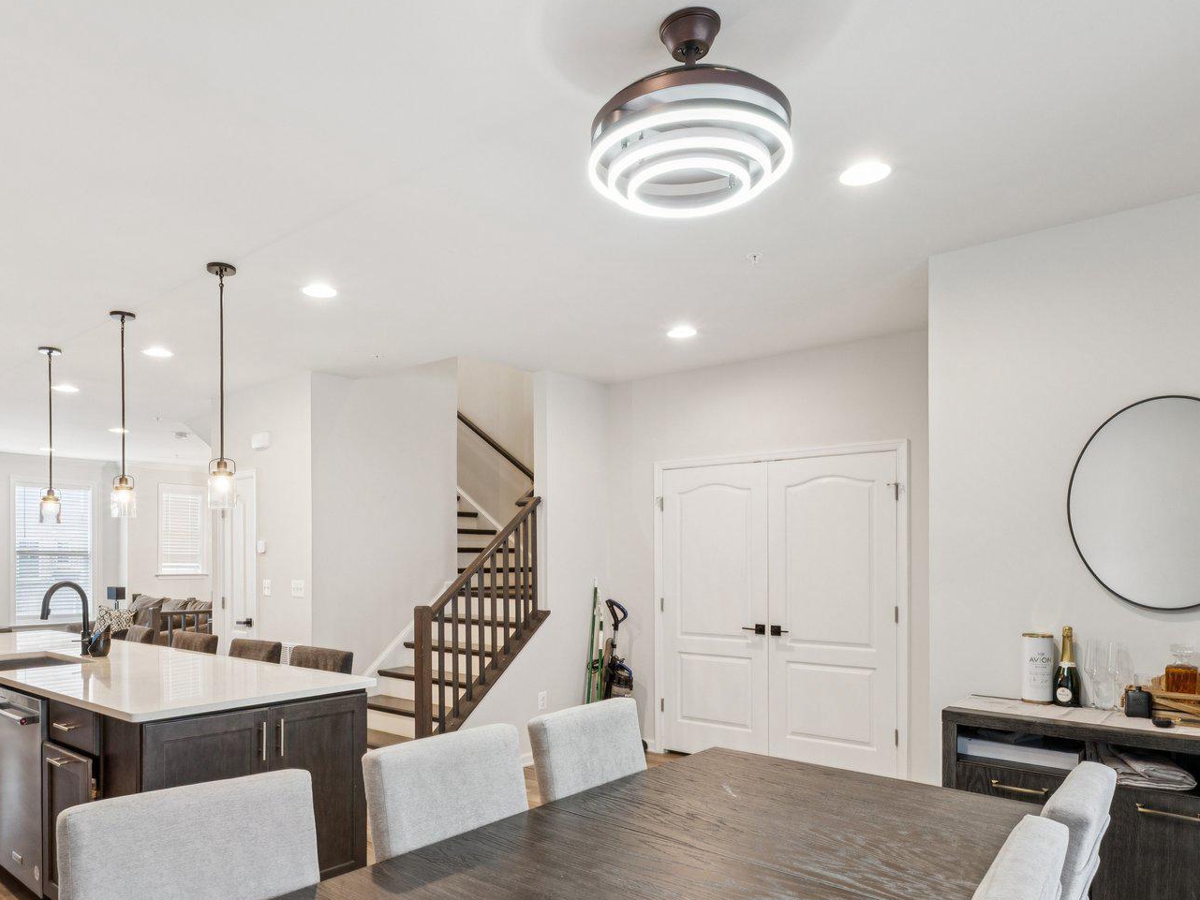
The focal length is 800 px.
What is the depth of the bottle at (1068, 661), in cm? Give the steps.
Edge pixels: (1067, 625), (1067, 706)
Physical span: about 32.1 cm
Span in the image = 706 - 625 = 81 px
Distance from the camera = focal length * physical span / span in the image = 800 * 32.1 / 81 = 317.0 cm
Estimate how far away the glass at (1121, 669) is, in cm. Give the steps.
Edge pixels: (1114, 641), (1125, 691)
Physical span: about 19.7 cm
Span in the image = sqrt((1125 - 1114)^2 + (691 - 641)^2) = 51 px
Distance from the camera = focal length * physical span / span in the image = 800 * 19.7 / 51 = 309.0 cm
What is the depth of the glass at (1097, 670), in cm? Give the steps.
Edge pixels: (1093, 639), (1102, 709)
Physical span: about 27.0 cm
Span in the image = sqrt((1102 - 1093)^2 + (709 - 639)^2) = 71 px
Distance from the camera = focal length * physical span / span in the image = 800 * 27.0 / 71 = 304.2 cm
